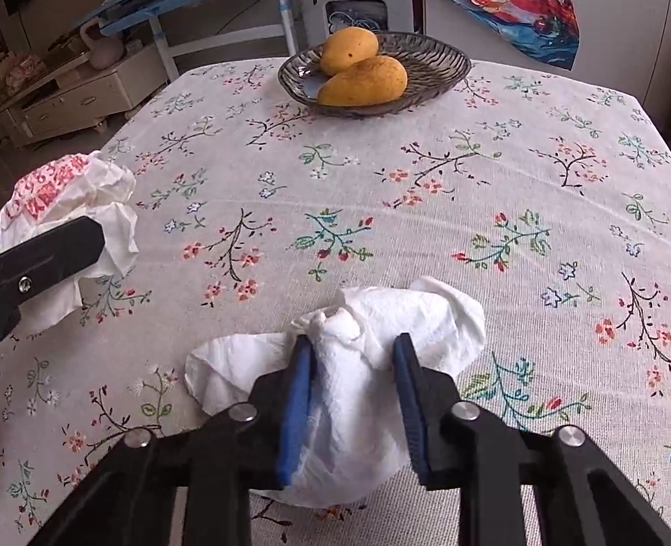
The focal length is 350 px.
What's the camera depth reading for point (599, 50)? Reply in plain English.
The camera sees point (599, 50) at a depth of 0.684 m.
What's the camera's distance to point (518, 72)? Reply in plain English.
In this image, the depth of point (518, 72) is roughly 0.251 m.
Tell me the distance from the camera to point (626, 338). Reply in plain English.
The depth at point (626, 338) is 0.111 m.
